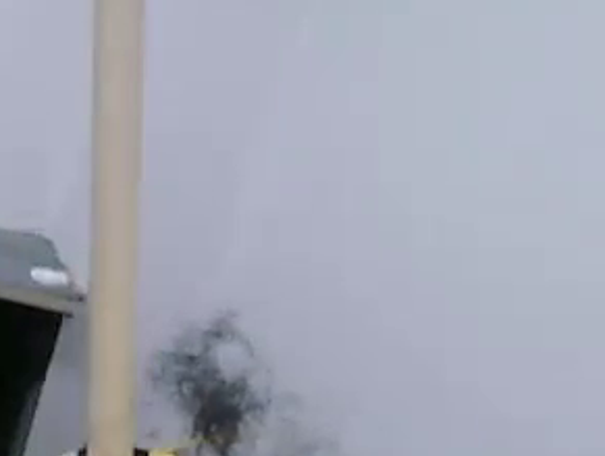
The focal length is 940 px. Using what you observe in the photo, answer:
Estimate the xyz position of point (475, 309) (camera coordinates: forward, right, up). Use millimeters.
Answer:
(1250, 217, -105)

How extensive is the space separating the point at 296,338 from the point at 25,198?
779mm

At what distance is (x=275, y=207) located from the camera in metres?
1.682

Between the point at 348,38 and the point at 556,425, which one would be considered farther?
the point at 348,38

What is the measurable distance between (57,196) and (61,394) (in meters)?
0.433

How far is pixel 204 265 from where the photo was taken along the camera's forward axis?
5.998 ft

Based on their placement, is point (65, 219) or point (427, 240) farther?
point (65, 219)

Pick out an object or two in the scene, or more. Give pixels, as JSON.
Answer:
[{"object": "chopstick", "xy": [119, 148]}]

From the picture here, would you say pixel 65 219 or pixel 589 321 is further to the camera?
pixel 65 219

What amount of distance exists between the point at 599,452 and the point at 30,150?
1367 mm

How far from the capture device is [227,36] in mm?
1890

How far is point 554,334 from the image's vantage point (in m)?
1.139

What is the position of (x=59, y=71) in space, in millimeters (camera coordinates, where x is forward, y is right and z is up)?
(2006, -519, 337)

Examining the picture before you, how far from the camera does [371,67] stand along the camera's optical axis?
1.541 metres

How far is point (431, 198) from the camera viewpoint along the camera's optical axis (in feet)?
4.473

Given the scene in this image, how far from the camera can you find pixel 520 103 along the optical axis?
126.7 centimetres

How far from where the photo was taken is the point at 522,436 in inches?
44.83

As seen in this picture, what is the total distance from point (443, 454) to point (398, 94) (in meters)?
0.544
